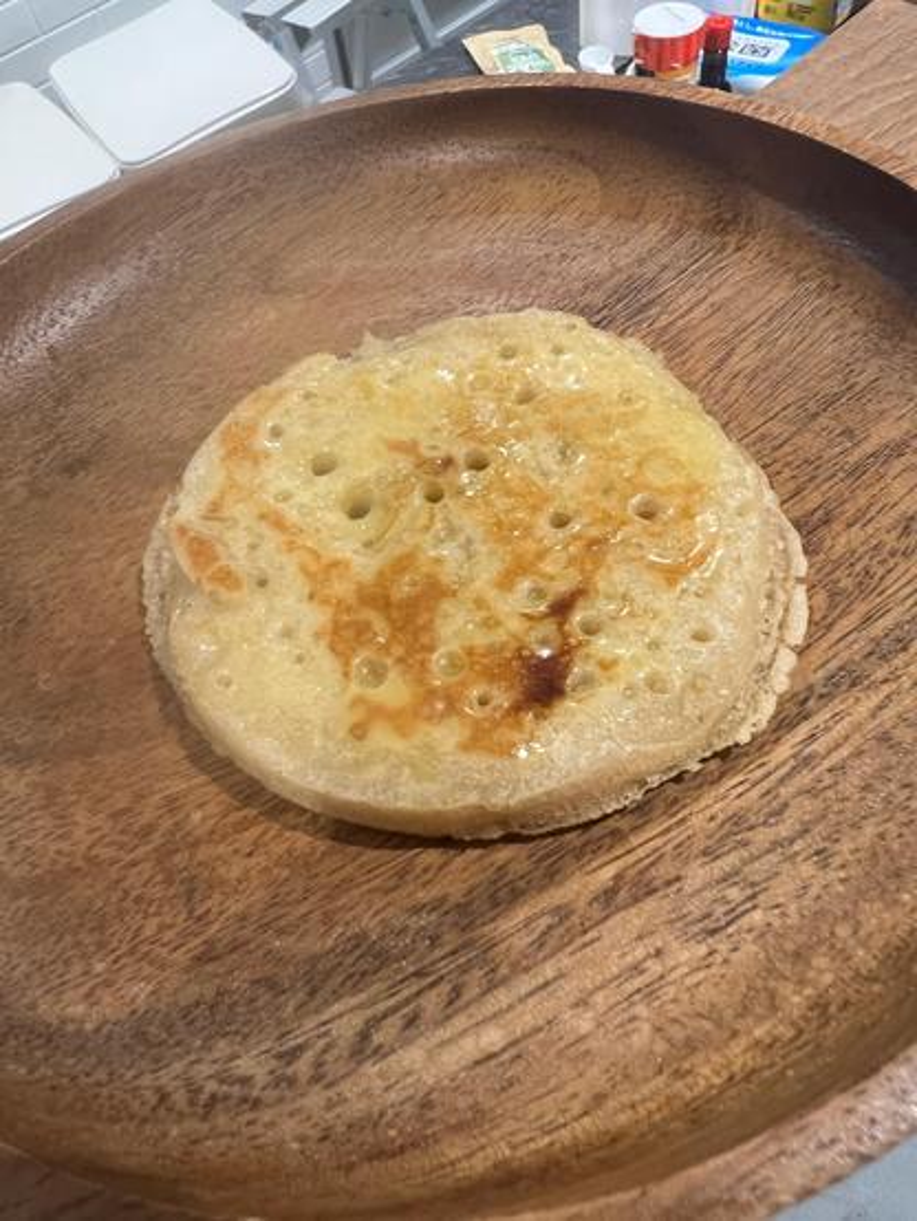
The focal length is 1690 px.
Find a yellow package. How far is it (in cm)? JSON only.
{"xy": [514, 51], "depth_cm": 188.5}
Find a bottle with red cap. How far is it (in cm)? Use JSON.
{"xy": [717, 51], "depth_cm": 168.2}
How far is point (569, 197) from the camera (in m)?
1.37
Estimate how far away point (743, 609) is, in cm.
116.6
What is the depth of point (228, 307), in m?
1.35
